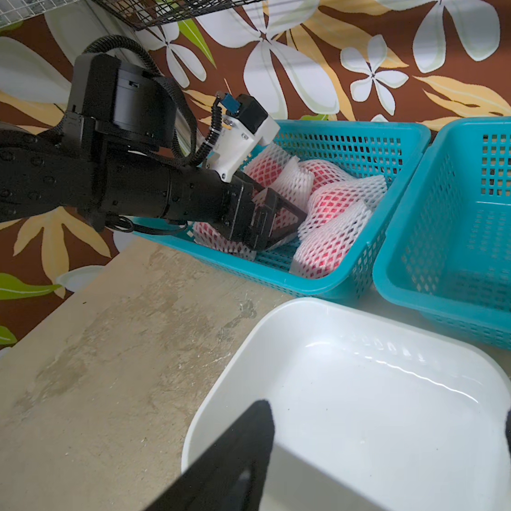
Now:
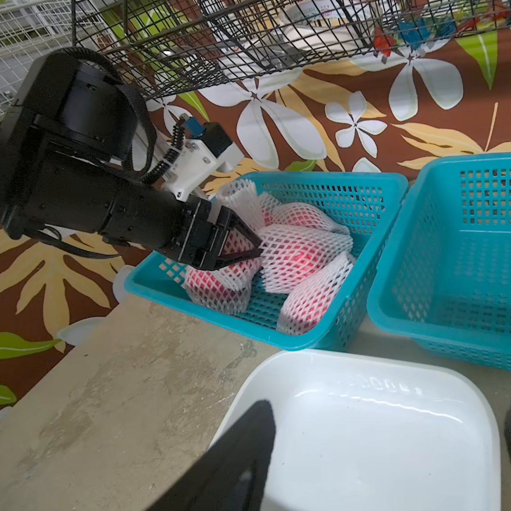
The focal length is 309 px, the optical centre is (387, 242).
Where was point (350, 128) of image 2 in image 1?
[367, 79]
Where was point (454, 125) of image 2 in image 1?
[484, 80]
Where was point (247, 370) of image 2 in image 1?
[245, 331]
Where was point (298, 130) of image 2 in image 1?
[310, 79]
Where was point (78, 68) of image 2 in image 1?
moved
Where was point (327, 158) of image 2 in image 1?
[339, 113]
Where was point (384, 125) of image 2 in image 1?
[405, 77]
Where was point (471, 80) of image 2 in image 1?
[510, 26]
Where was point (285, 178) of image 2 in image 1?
[296, 128]
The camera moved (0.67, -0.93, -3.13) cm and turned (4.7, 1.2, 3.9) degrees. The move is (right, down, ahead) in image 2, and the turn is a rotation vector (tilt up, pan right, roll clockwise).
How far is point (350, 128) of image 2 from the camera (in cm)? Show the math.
Match in image 1: (367, 79)
Lens distortion: small, but non-square pixels can throw off triangulation
Estimated depth ≈ 47.5 cm
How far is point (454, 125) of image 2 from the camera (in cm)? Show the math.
Match in image 1: (484, 80)
Lens distortion: small, but non-square pixels can throw off triangulation
Estimated depth ≈ 41.4 cm
